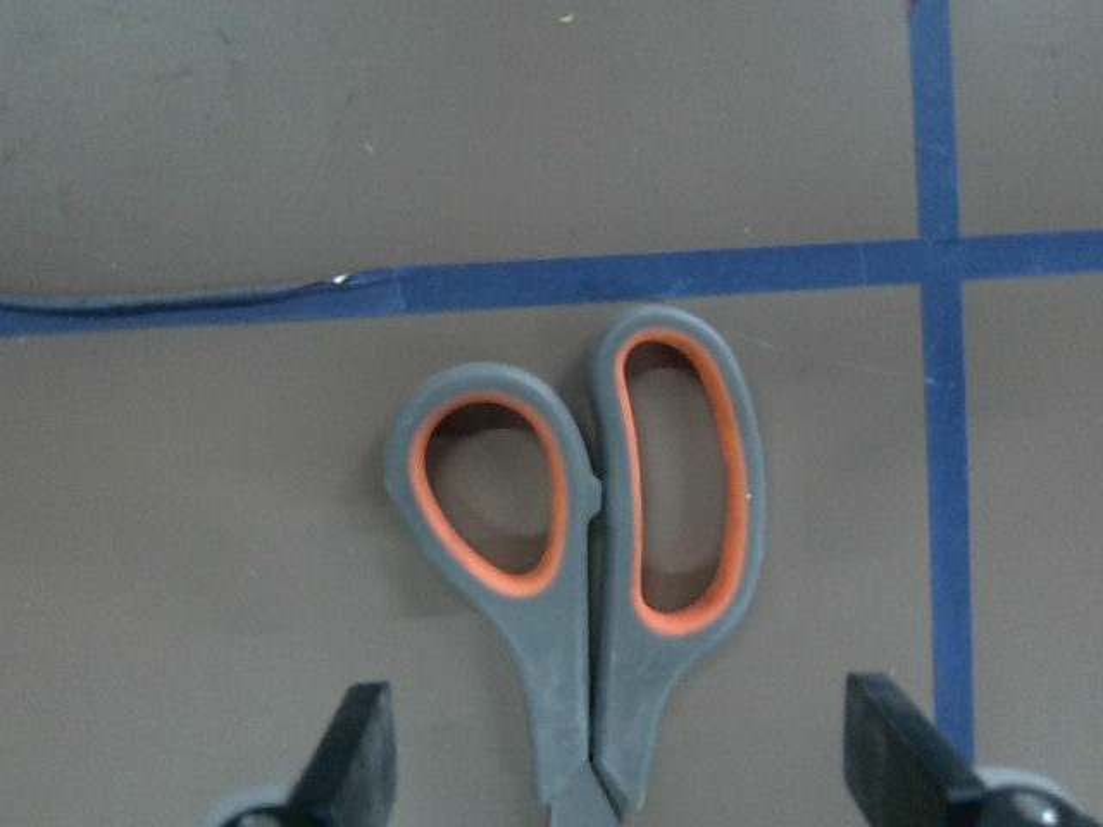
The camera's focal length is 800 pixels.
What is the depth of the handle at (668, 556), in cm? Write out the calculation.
Real size ~ 3.4 cm
Edge pixels: (606, 557), (761, 555)
Size in pixels = sqrt((761 - 606)**2 + (557 - 555)**2) = 155 px
Depth = focal length * real size / size in pixels = 800 * 3.4 / 155 = 17.5 cm
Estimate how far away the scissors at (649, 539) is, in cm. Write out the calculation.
Real size ~ 6.5 cm
Edge pixels: (489, 618), (761, 485)
Size in pixels = sqrt((761 - 489)**2 + (618 - 485)**2) = 303 px
Depth = focal length * real size / size in pixels = 800 * 6.5 / 303 = 17.2 cm
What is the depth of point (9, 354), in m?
0.16
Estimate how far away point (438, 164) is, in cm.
16.7
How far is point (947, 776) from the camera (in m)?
0.11
